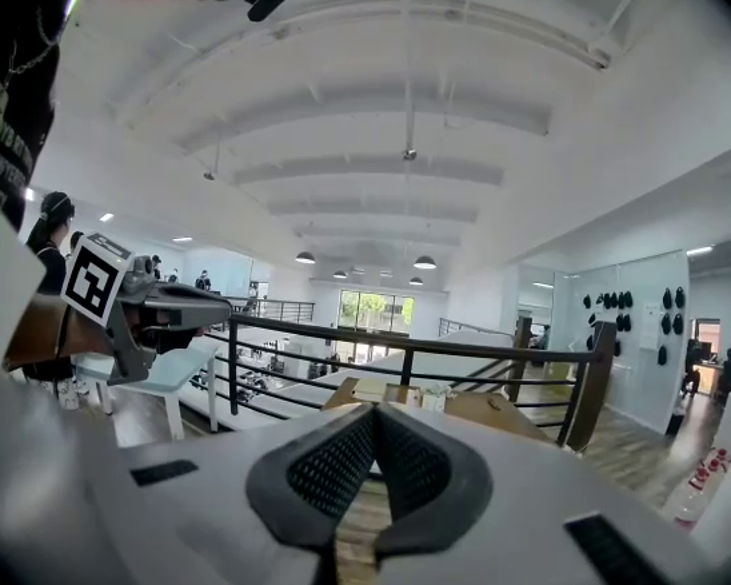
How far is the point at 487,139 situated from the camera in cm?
227.2

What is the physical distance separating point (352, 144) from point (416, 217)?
2.499m

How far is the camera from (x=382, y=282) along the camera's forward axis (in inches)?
264.47

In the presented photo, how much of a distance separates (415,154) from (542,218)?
1.747m

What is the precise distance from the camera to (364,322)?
689.4 centimetres

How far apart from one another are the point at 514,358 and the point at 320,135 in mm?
3872

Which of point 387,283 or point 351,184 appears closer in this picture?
point 351,184

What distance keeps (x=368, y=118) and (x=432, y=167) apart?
146.8cm

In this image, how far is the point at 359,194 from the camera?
4508 millimetres

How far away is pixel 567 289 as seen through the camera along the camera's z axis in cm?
310.8

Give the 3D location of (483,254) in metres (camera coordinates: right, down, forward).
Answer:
(2.552, -0.850, 3.939)

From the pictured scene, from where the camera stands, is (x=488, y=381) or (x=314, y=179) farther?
(x=314, y=179)

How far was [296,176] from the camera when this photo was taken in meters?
3.950

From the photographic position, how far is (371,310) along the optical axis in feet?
22.628

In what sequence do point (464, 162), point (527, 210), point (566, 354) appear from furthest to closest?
point (464, 162) → point (527, 210) → point (566, 354)

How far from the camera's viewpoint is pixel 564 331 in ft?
9.799

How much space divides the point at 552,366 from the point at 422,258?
3.640 meters

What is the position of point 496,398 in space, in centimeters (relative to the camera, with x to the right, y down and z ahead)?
(76.7, 62.3, 95.7)

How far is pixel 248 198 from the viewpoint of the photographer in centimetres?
479.2

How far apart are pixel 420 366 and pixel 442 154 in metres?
3.394

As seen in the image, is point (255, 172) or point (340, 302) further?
point (340, 302)

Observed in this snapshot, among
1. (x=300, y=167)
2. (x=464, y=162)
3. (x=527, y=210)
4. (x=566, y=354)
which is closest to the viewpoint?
(x=566, y=354)

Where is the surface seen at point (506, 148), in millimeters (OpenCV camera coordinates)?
(2106, -2241, 2316)
